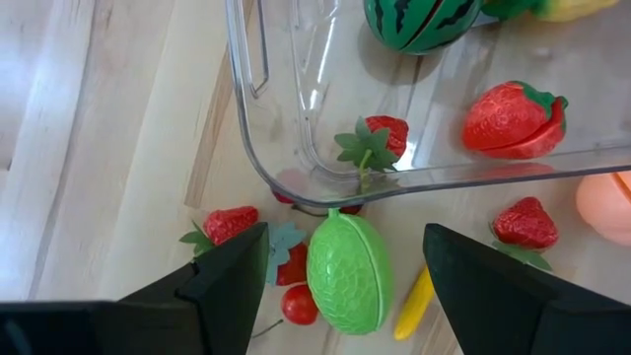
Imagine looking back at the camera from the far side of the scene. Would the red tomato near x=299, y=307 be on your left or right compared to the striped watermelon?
right
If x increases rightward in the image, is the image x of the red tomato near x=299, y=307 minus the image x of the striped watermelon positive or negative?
negative
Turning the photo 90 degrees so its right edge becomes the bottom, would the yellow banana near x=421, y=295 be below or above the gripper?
below
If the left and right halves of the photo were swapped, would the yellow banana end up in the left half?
yes
